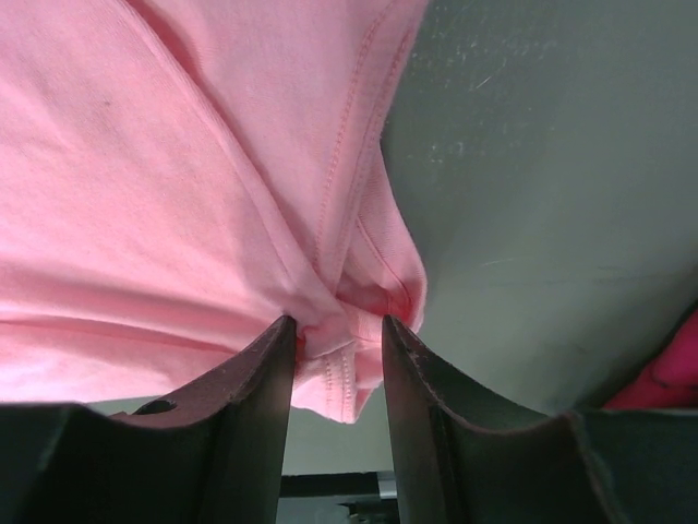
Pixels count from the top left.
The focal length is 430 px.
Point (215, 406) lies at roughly 7.3 cm from the camera.
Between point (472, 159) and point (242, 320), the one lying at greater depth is point (242, 320).
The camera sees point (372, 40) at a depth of 10.0 cm.
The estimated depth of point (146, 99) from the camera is 10.7 cm.
